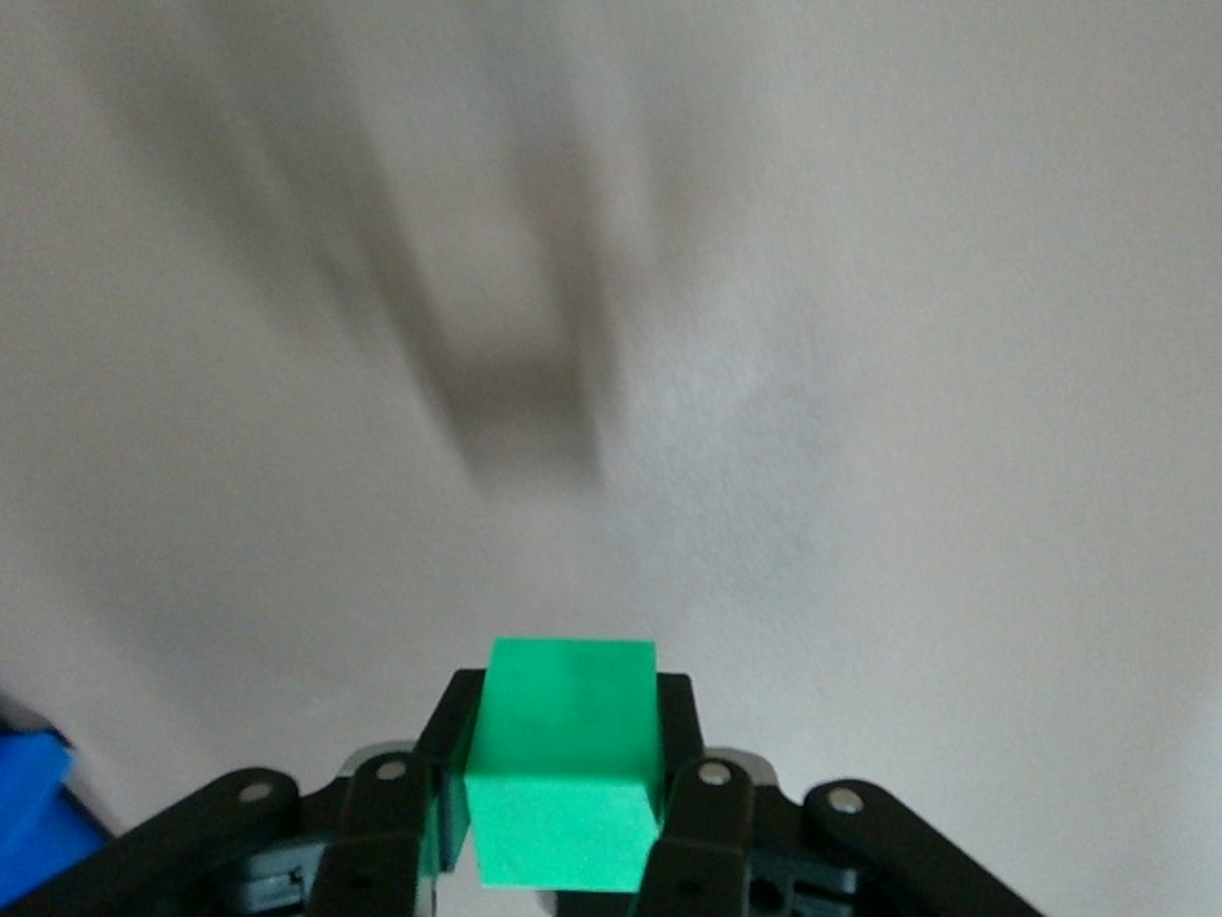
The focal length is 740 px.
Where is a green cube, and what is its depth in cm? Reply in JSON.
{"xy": [568, 763], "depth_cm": 12.5}
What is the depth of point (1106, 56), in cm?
15.2
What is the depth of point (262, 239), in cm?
17.2
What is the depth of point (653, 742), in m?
0.129
